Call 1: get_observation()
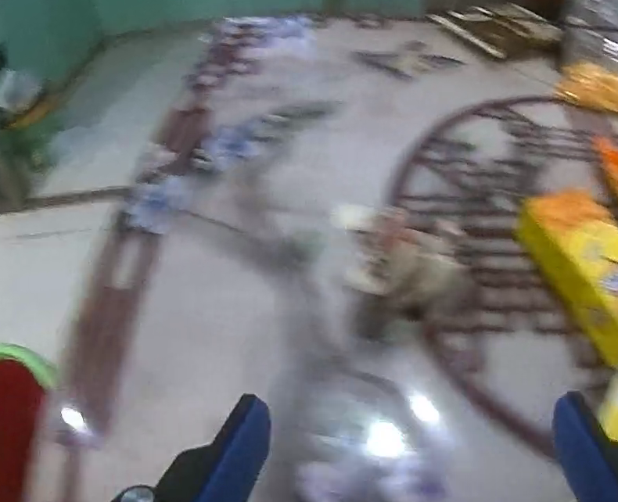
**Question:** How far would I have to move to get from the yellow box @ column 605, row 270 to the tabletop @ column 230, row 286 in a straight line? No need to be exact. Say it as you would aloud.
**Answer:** Two hundred fifty-five millimetres.

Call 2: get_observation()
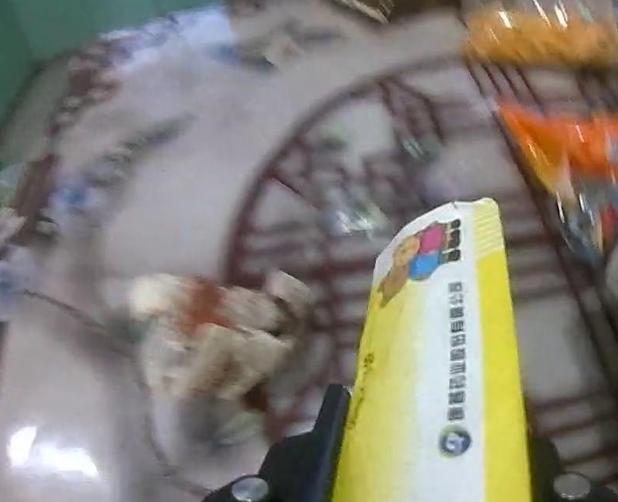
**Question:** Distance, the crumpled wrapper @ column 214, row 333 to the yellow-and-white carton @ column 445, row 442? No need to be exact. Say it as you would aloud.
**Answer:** One hundred fifty millimetres.

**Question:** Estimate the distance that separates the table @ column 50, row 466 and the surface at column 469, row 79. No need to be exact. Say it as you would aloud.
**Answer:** Four hundred sixteen millimetres.

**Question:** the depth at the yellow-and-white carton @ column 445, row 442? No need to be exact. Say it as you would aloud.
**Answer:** Seventy-nine millimetres.

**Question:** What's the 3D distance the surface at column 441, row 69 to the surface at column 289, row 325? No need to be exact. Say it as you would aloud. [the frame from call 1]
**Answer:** Three hundred sixty-four millimetres.

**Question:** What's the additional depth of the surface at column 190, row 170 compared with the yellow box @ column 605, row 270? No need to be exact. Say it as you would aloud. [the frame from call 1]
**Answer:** One hundred sixty millimetres.

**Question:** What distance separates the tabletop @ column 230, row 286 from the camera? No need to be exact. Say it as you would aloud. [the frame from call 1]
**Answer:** Three hundred thirty-seven millimetres.

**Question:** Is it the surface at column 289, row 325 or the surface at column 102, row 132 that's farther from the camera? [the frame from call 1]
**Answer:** The surface at column 102, row 132.

